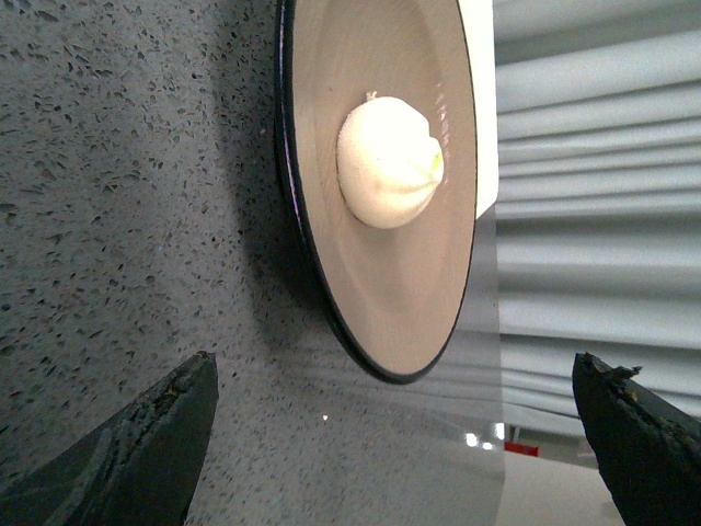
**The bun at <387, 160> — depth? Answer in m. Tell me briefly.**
Roughly 0.174 meters.

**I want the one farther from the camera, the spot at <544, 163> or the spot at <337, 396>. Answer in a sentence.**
The spot at <544, 163> is the farther one.

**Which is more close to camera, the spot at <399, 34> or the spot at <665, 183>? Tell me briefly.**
Should be the spot at <399, 34>.

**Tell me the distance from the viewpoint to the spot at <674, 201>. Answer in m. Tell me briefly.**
Approximately 0.527 meters.

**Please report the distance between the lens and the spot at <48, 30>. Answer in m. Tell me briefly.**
About 0.107 meters from the camera.

